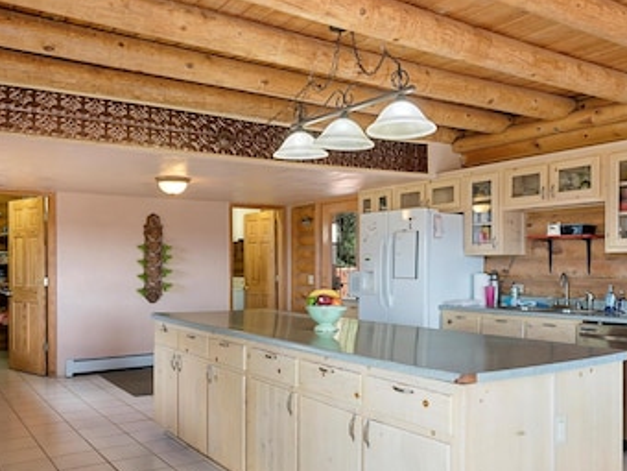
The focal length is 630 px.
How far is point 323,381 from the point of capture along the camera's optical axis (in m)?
2.83

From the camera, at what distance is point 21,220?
7.42 m

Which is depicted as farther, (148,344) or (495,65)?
(148,344)

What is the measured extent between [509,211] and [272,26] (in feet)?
9.74

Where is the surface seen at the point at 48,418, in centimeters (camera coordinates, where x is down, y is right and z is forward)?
(150, -217, 514)

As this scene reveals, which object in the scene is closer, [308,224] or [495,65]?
[495,65]

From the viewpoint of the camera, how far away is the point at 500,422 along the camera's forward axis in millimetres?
2309

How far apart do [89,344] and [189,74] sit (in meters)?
4.47

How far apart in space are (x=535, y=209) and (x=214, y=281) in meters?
4.32

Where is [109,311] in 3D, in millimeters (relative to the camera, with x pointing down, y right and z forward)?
(900, -2405, 7430)

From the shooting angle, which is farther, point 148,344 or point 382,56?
point 148,344

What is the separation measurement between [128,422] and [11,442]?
88cm

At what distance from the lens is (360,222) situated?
654 cm

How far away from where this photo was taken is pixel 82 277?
725 cm

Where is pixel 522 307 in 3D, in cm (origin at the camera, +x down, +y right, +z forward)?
(62, 178, 533)

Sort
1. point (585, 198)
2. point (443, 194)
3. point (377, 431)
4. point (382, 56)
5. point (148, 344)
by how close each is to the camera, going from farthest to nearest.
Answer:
point (148, 344) > point (443, 194) > point (585, 198) > point (382, 56) > point (377, 431)

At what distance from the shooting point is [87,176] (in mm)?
5883

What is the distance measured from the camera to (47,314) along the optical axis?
277 inches

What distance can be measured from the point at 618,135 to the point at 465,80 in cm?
148

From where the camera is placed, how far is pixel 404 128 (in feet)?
9.90

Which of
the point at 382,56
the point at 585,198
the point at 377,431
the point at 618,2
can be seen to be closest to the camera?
the point at 377,431

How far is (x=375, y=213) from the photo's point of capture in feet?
20.9

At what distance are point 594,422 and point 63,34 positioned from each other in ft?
10.6
